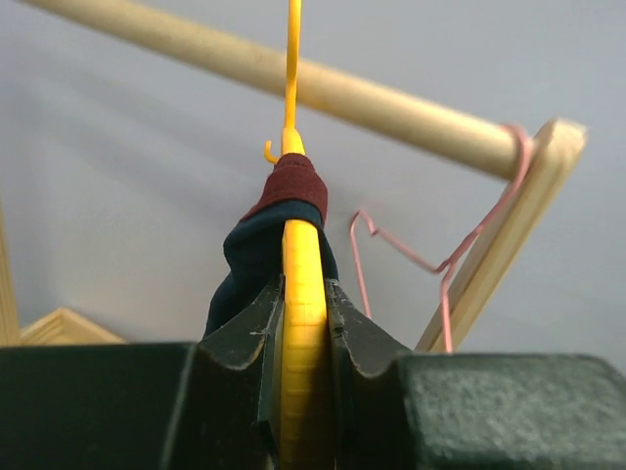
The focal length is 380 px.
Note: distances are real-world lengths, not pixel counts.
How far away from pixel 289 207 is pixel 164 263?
1.571 ft

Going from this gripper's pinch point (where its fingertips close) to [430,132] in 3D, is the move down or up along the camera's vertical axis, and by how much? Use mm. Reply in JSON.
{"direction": "up", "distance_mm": 84}

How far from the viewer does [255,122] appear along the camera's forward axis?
44.6 centimetres

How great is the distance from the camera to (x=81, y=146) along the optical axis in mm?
514

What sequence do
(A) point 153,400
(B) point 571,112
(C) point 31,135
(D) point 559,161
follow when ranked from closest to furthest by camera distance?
(A) point 153,400
(D) point 559,161
(B) point 571,112
(C) point 31,135

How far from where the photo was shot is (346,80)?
0.811ft

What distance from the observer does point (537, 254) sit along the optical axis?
0.441 m

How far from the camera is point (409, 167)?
0.430m

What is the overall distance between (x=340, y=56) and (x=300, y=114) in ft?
0.244

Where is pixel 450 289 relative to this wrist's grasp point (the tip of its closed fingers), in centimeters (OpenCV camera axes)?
(9.6, 1.6, 11.4)

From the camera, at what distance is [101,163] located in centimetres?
51.9

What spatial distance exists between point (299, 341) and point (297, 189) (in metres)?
0.071

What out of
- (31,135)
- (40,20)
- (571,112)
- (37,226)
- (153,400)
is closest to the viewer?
(153,400)

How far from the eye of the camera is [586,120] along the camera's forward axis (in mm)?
372

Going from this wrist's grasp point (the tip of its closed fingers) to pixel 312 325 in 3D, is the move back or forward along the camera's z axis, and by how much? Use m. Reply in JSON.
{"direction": "back", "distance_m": 0.044}

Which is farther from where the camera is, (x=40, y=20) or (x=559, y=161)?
(x=40, y=20)

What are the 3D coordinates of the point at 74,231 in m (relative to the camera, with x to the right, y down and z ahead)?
(-0.372, -0.011, 0.587)

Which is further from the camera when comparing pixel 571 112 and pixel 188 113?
pixel 188 113

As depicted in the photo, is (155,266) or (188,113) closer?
(188,113)

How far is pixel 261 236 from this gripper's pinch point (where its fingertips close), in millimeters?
30

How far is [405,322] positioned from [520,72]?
0.327 metres

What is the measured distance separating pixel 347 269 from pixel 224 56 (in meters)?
0.314

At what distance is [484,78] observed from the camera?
37.4 centimetres

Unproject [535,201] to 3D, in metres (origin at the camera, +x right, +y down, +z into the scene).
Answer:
(0.124, -0.021, 0.212)

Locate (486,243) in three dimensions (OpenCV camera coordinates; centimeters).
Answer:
(10.6, 0.3, 23.4)

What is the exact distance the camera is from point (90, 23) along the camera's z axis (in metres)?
0.294

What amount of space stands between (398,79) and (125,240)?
444 mm
